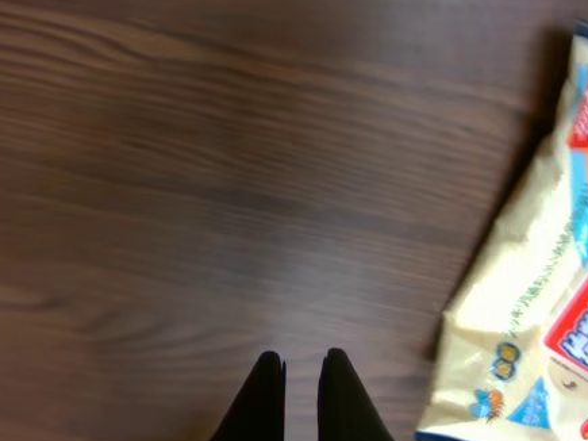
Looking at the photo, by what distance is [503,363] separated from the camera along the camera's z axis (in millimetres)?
231

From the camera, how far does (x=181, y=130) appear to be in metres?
0.22

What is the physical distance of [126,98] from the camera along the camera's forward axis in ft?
0.71

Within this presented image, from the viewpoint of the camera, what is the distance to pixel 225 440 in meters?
0.06

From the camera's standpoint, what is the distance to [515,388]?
232 mm

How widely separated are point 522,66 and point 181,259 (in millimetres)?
197

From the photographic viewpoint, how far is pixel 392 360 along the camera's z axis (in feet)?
0.88

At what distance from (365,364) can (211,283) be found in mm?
107

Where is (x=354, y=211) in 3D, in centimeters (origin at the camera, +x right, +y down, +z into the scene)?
(3.2, -0.5, 23.1)

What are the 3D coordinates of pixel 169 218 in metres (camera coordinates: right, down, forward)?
(-0.068, -0.001, 0.240)

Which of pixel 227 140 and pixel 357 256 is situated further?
pixel 357 256

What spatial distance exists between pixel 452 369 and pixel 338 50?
175 millimetres

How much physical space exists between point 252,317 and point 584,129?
19.2 cm

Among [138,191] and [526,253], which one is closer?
[526,253]

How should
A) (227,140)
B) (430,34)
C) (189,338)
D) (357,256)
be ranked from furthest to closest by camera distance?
(189,338), (357,256), (227,140), (430,34)

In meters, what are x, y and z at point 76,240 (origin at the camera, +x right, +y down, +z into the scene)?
(-0.124, 0.011, 0.249)

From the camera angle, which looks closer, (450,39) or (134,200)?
(450,39)

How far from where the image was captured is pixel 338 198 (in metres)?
0.23

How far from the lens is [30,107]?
22.1 centimetres

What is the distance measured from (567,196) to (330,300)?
0.13m

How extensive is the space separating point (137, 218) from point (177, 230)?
0.91 inches

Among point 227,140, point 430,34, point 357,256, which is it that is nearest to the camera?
point 430,34

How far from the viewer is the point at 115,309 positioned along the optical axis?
26.7 cm
